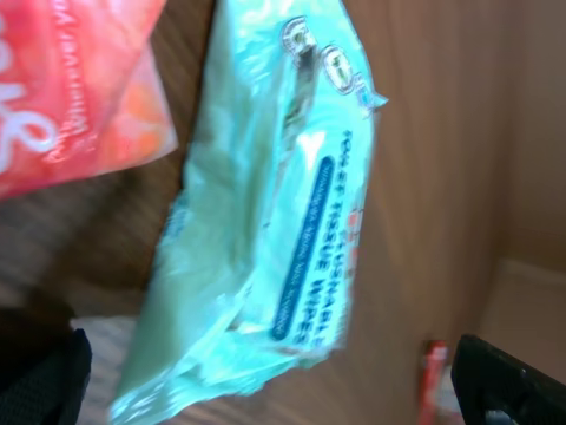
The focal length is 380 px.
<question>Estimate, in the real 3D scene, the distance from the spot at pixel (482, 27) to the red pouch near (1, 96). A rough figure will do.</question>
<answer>37 centimetres.</answer>
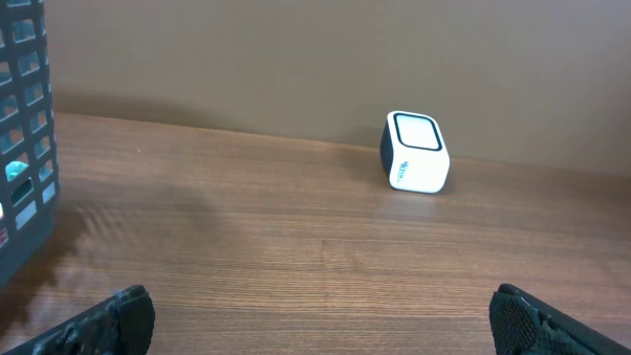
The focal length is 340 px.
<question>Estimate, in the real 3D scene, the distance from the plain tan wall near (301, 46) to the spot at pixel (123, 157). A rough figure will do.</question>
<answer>32 centimetres.</answer>
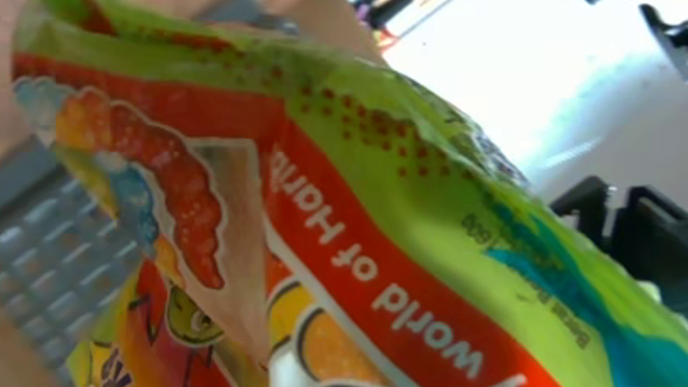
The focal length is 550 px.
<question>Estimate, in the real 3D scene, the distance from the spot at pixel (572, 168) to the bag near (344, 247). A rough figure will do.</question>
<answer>325 centimetres.</answer>
